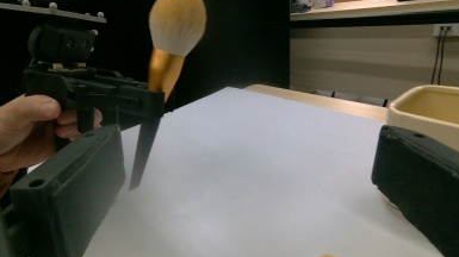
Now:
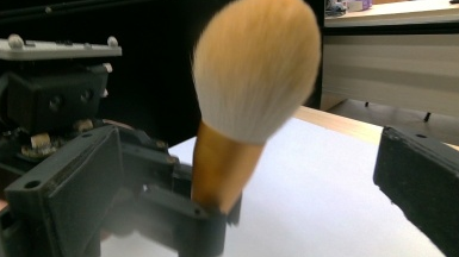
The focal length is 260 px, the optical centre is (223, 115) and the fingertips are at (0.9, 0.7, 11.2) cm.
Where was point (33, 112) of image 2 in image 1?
[59, 45]
